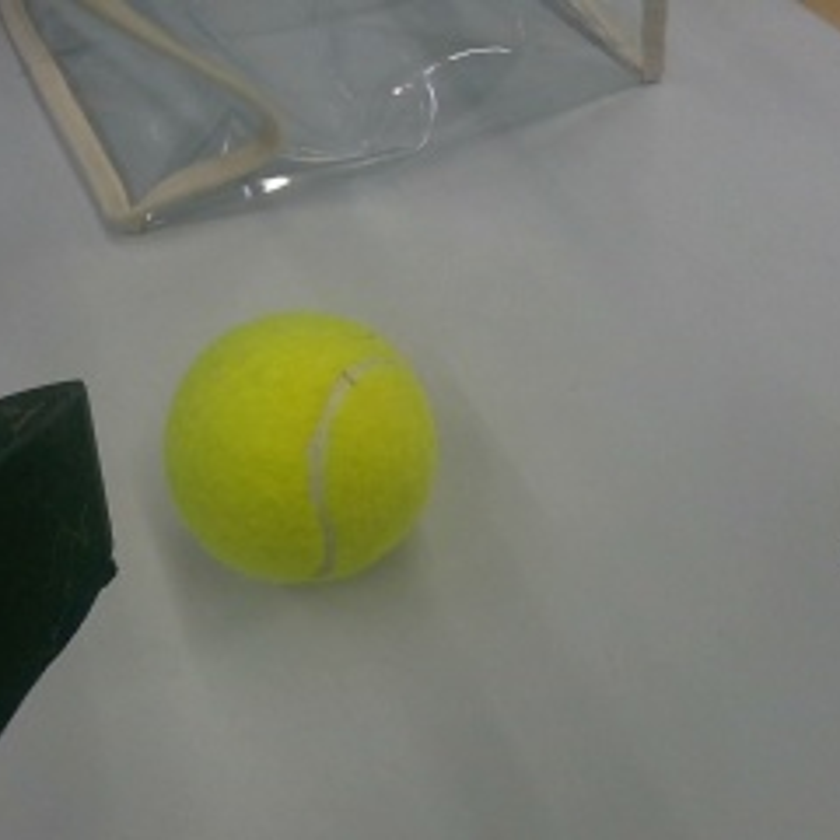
Q: Quick check: width of the tennis ball at (x=299, y=435)? (in cm)
A: My estimate is 6.1 centimetres.
